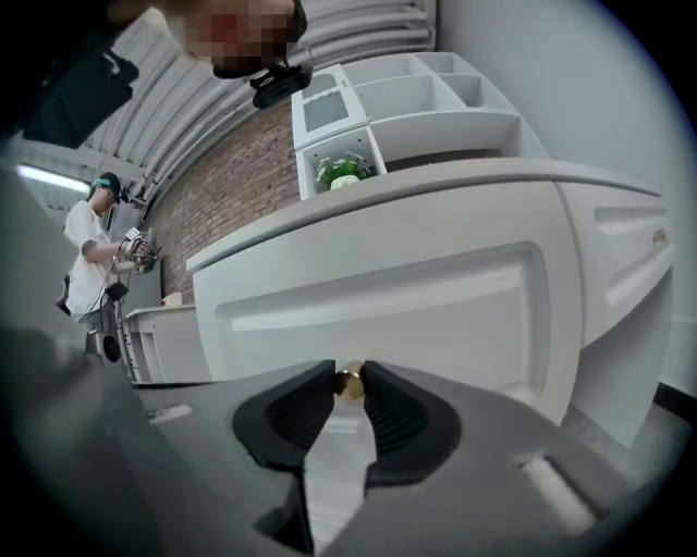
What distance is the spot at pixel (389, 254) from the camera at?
About 10.7 cm
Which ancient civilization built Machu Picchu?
Machu Picchu was built by the Inca civilization.
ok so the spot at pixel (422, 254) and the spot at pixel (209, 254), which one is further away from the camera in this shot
The spot at pixel (209, 254)
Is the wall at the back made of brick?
Yes, it looks like brick.
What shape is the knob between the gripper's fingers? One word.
Round
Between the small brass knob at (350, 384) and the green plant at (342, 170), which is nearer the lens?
The small brass knob
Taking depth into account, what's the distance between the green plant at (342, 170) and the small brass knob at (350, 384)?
About 64.3 cm
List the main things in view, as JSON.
["gripper", "brass knob", "white cabinet", "shelves", "potted plant", "brick wall", "people", "ceiling light"]
